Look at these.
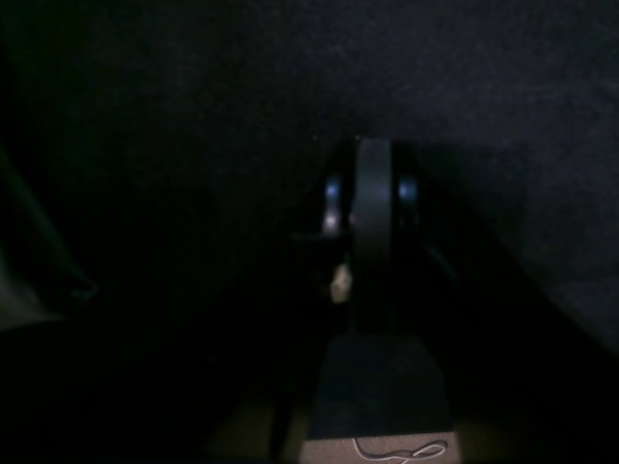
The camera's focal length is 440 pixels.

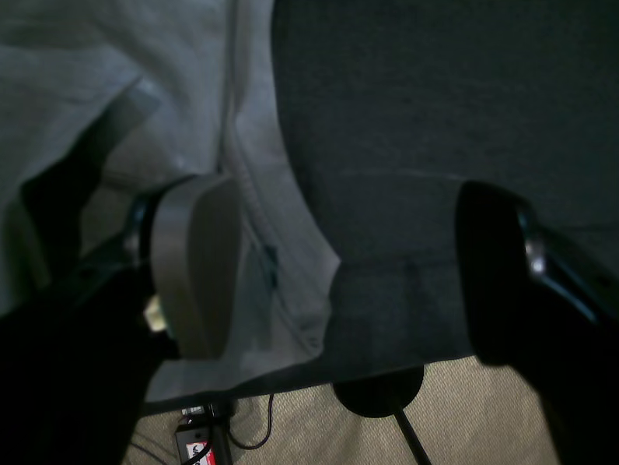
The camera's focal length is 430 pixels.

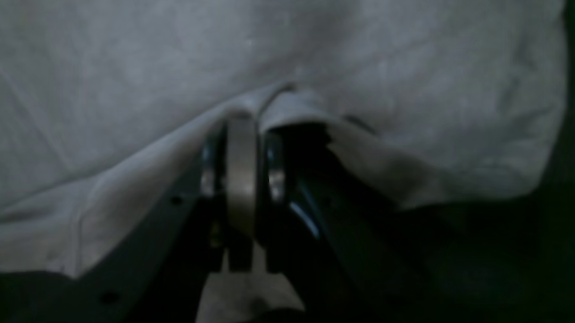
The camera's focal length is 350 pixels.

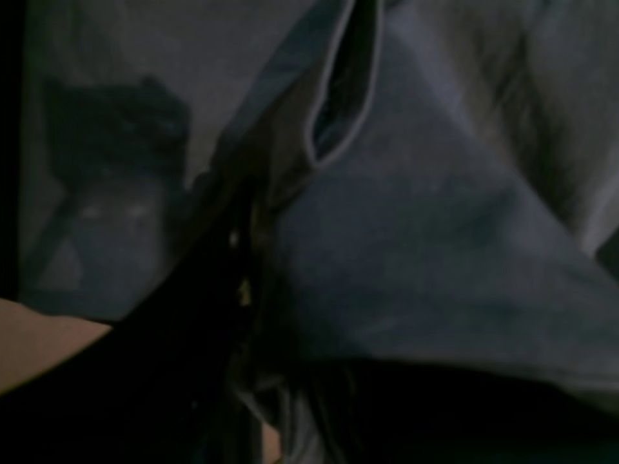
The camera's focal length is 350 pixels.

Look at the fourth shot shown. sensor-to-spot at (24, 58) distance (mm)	114
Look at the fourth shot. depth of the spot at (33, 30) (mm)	111
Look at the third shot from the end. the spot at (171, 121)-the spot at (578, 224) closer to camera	spot at (171, 121)
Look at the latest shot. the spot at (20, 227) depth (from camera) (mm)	135
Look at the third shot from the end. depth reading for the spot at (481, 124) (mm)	212
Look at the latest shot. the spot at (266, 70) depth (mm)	122
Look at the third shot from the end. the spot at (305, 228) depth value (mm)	198
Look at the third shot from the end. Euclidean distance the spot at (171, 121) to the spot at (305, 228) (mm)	73
